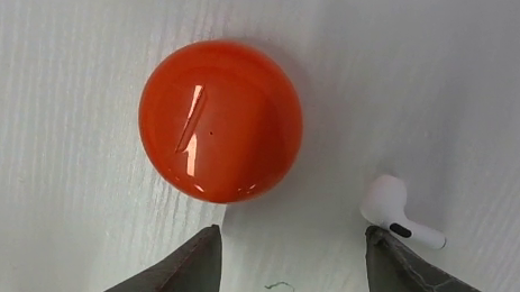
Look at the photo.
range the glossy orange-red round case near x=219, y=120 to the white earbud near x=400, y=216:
6.8 cm
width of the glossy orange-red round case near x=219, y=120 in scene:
4.9 cm
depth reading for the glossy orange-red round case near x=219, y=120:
12.4 cm
